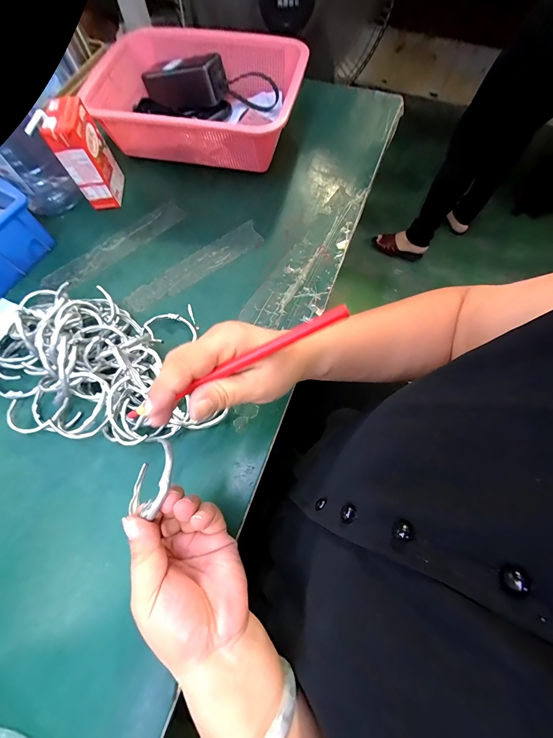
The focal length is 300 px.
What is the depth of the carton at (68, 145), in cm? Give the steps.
Endpoints: (35, 111), (121, 206)
True size ≈ 17.4 cm
Apparent size = sqrt((121 - 35)^2 + (206 - 111)^2) = 128 px
Distance from the camera = focal length * true size / apparent size = 300 * 17.4 / 128 = 40.8 cm
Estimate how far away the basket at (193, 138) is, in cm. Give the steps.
Endpoints: (85, 80), (293, 106)
True size ≈ 31.7 cm
Apparent size = sqrt((293 - 85)^2 + (106 - 80)^2) = 210 px
Distance from the camera = focal length * true size / apparent size = 300 * 31.7 / 210 = 45.3 cm
